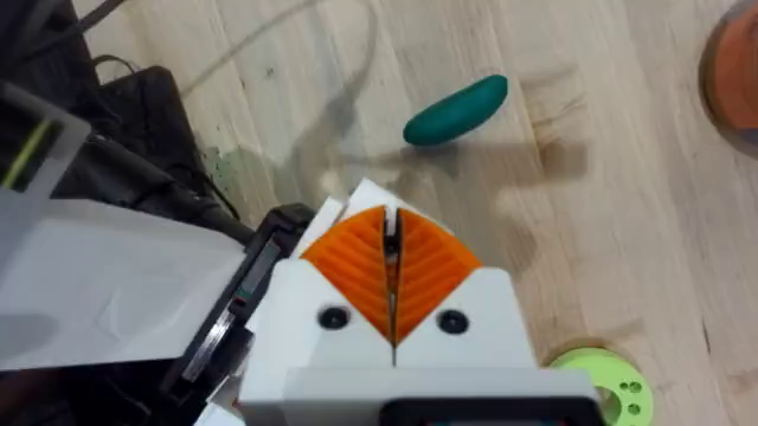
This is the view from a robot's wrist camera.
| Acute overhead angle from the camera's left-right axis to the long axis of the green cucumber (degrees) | 26 |
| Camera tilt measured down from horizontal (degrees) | 80 |
